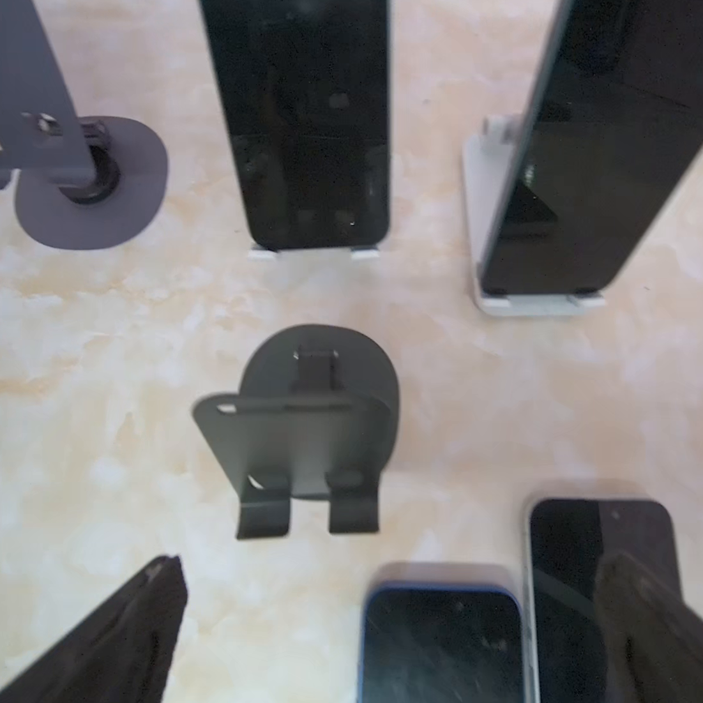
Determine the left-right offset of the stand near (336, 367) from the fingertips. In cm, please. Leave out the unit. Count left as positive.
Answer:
+2.6
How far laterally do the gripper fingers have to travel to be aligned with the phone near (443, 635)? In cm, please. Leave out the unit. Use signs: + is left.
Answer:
-2.4
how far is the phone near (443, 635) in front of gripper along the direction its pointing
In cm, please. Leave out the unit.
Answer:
5.0
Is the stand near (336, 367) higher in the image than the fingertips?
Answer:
yes
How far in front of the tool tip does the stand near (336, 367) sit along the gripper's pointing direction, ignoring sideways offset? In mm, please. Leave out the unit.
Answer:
127
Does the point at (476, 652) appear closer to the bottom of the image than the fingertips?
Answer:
yes
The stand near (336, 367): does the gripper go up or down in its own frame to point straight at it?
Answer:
down
